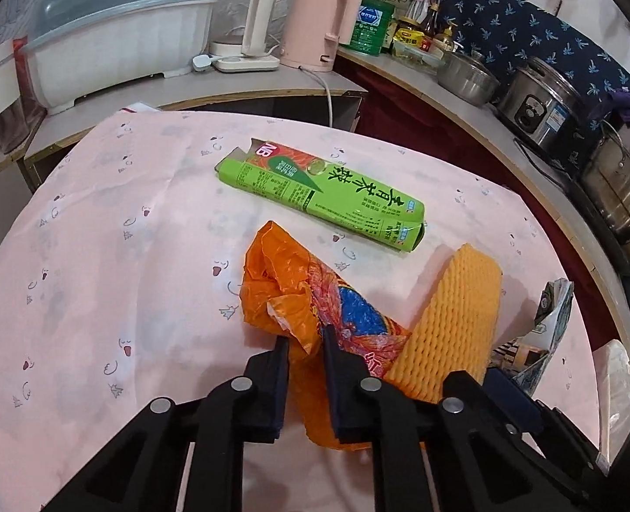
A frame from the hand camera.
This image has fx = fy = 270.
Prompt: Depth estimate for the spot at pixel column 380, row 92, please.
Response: 21.9 inches from the camera.

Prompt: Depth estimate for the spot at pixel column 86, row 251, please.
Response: 5.6 inches from the camera.

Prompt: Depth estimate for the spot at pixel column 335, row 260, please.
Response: 7.2 inches from the camera.

